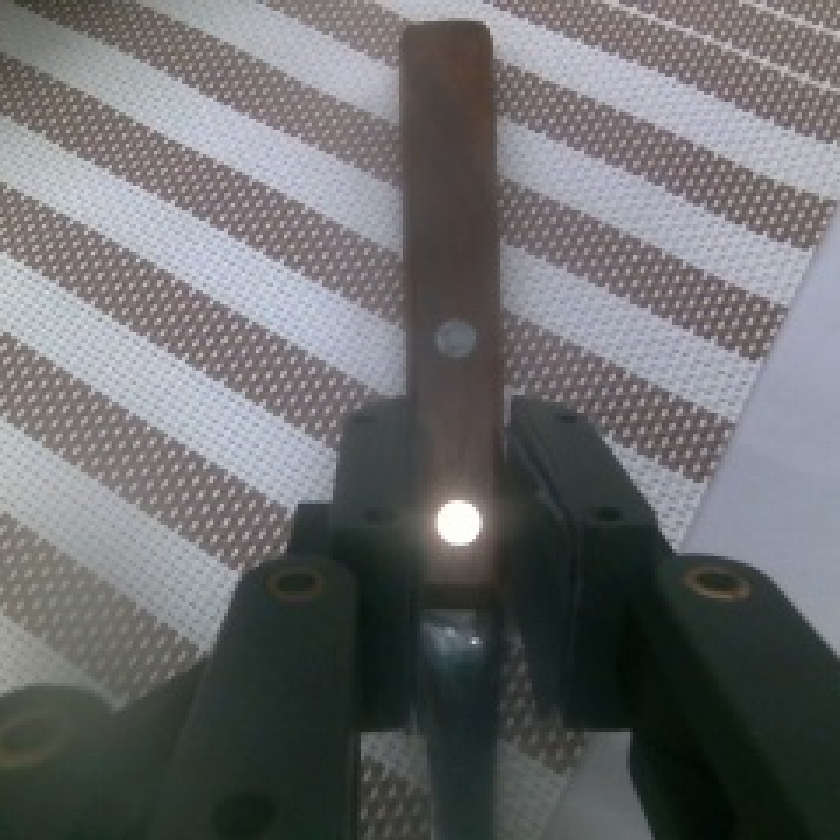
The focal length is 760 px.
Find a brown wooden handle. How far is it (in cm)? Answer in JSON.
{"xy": [449, 236], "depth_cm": 9.7}
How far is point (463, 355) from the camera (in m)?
0.092
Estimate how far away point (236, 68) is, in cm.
13.8
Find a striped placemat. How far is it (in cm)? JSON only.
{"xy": [29, 215], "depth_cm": 12.9}
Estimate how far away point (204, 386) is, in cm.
11.8
